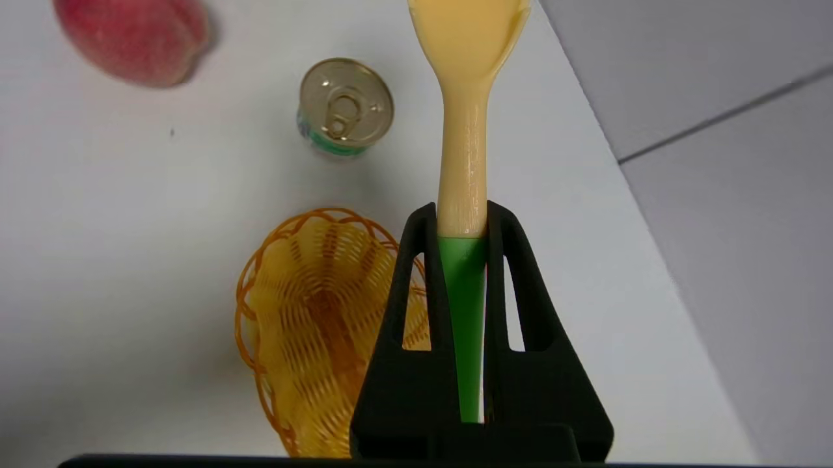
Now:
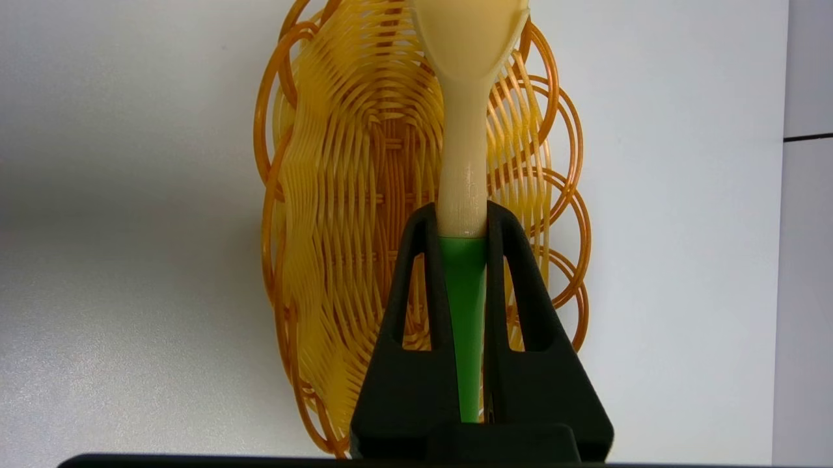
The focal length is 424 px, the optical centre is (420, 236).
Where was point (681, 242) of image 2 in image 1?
[571, 268]
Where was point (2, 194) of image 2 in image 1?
[122, 422]
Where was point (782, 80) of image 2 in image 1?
[600, 124]
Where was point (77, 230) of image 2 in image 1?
[163, 427]
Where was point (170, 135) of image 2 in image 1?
[196, 353]
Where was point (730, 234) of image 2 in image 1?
[611, 245]
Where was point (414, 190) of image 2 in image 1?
[345, 327]
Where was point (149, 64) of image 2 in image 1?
[174, 319]
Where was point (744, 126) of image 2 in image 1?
[587, 166]
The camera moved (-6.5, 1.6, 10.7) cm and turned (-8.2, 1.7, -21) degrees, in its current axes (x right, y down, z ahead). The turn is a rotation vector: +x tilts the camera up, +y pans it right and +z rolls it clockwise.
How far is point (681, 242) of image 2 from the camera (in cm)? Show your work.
Same point in image 1: (571, 268)
Lens distortion: small
Without the rotation = (571, 268) rotated by (8.2, -1.7, 21) degrees = (546, 257)
Shift in x = 546 - 681 = -135 px
Pixels from centre = 546 - 420 = 126 px
Depth = (focal length * move right - pixels from centre * move ahead) / shift = (424 * (-6.5) - 126 * 10.7) / (-135) = (-2756 - 1348.2) / (-135) = -4104.2 / (-135) = 30.4 cm
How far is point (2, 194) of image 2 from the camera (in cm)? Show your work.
Same point in image 1: (122, 422)
Lens distortion: small
Without the rotation = (122, 422) rotated by (8.2, -1.7, 21) degrees = (77, 241)
Shift in x = 77 - 2 = 75 px
Pixels from centre = 77 - 420 = -343 px
Depth = (focal length * move right - pixels from centre * move ahead) / shift = (424 * (-6.5) - (-343) * 10.7) / 75 = (-2756 - (-3670.1)) / 75 = 914.1 / 75 = 12.2 cm
